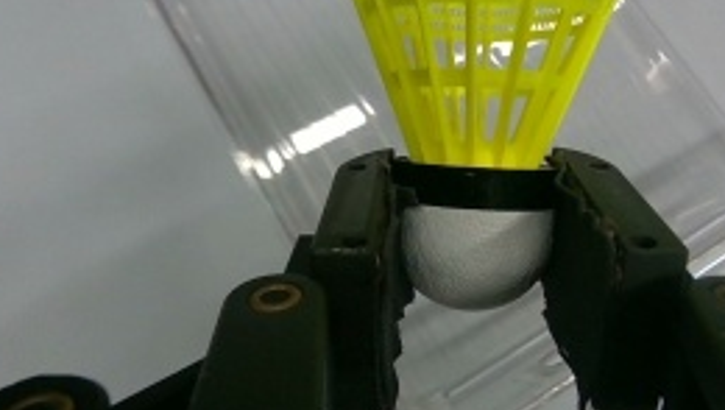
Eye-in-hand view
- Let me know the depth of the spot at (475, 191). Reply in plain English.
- The spot at (475, 191) sits about 0.087m away.
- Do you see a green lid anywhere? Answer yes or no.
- no
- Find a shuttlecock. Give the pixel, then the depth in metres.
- (489, 1), 0.076m
